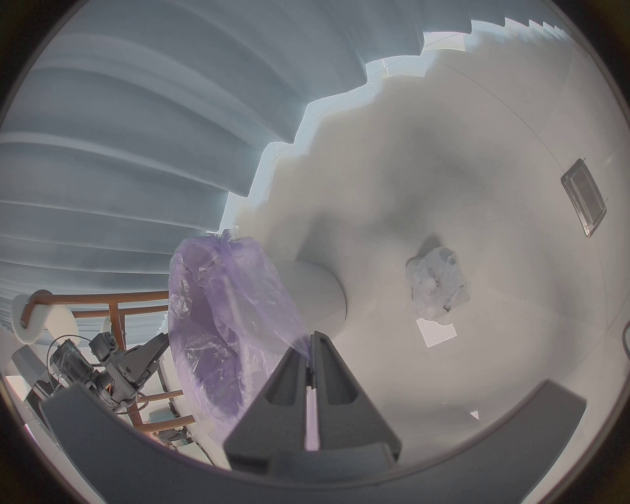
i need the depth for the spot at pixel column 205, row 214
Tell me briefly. About 0.505 metres.
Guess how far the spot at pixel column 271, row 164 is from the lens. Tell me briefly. Maybe 0.463 metres.
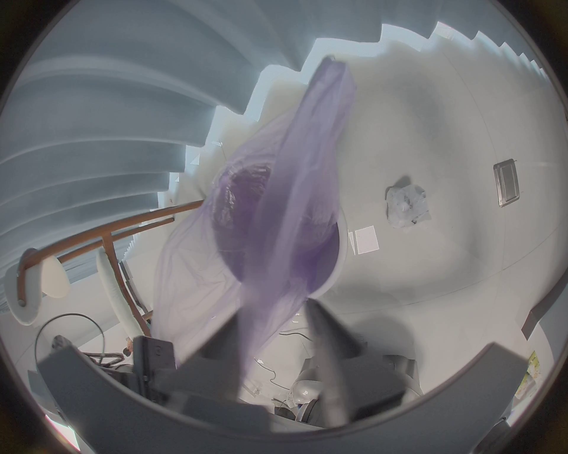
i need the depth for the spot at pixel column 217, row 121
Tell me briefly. About 0.461 metres.
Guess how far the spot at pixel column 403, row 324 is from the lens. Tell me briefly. Maybe 0.378 metres.
